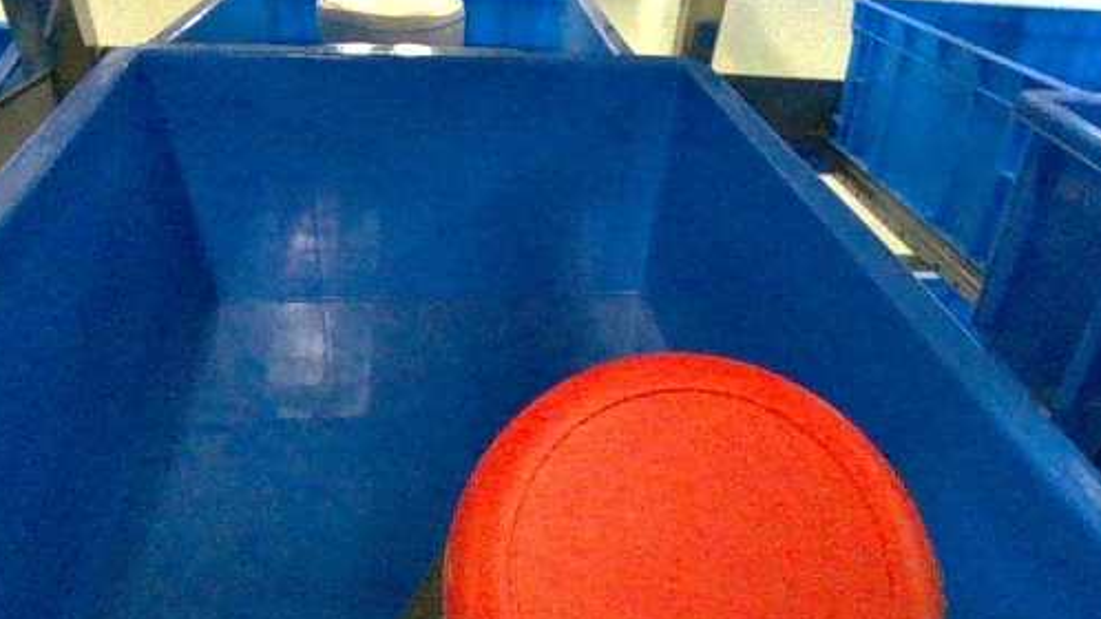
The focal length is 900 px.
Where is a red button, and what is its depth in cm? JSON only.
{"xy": [695, 589], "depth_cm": 6.5}
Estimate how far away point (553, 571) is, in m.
0.066
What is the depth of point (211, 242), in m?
0.581
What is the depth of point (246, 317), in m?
0.590
